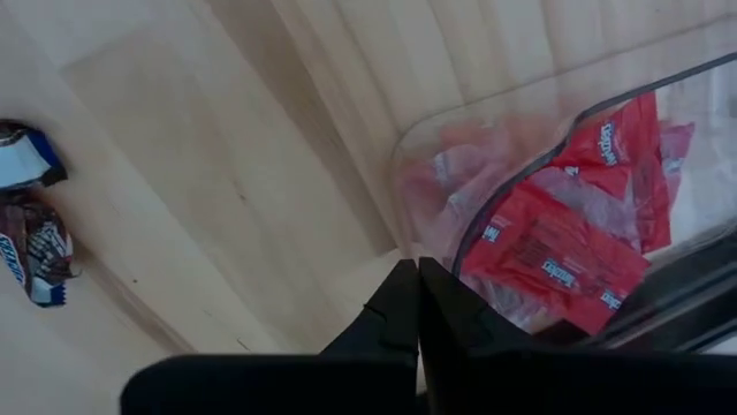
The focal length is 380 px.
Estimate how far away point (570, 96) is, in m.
0.204
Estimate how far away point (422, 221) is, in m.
0.213
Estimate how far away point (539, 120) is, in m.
0.206
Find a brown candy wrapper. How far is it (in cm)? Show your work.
Location: (35, 235)
Edge pixels: (37, 200), (37, 304)
Size in the image = 304 - 200 = 104 px
True size ≈ 4.8 cm
Depth = focal length · true size / size in the image = 380 · 4.8 / 104 = 17.5 cm
